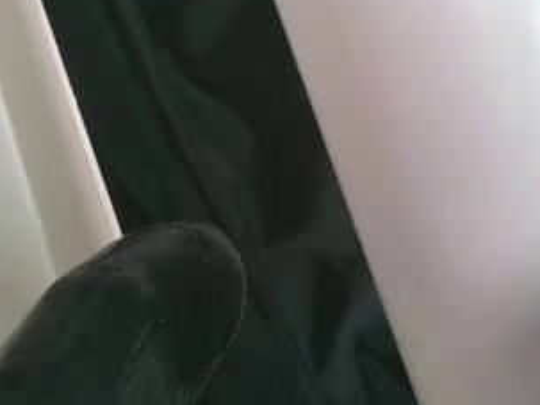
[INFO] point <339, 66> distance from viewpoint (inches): 3.6
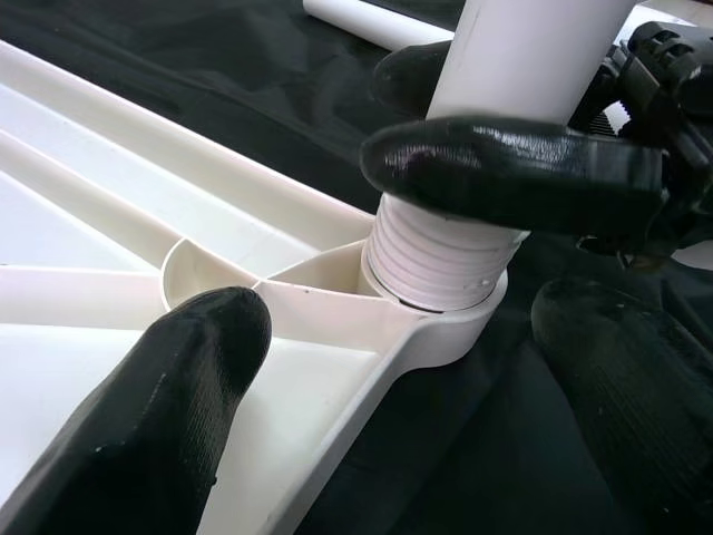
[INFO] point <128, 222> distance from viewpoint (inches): 7.5
